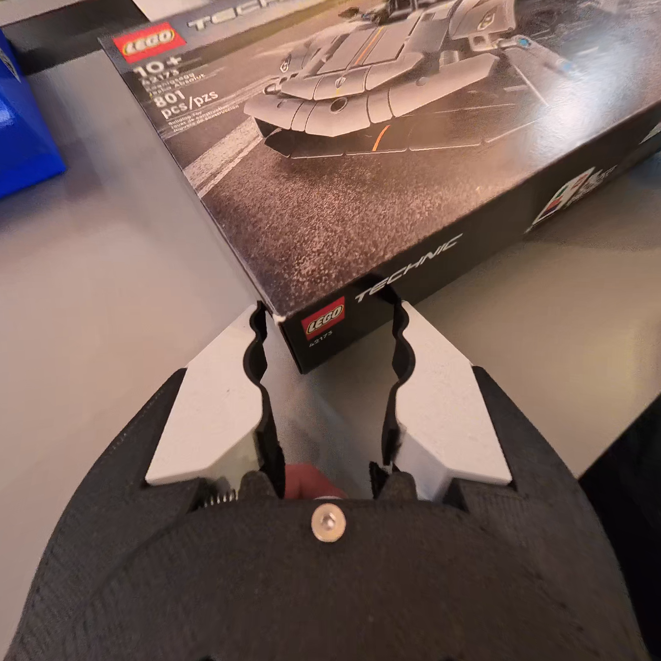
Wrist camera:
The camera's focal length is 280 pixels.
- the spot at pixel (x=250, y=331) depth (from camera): 4 inches.
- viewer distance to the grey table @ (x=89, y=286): 8 inches.
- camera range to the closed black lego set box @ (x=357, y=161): 5 inches.
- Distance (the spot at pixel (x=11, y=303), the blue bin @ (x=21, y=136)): 5 inches.
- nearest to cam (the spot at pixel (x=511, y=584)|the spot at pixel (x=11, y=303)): The spot at pixel (x=511, y=584).
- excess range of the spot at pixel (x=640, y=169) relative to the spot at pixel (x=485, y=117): 4 inches.
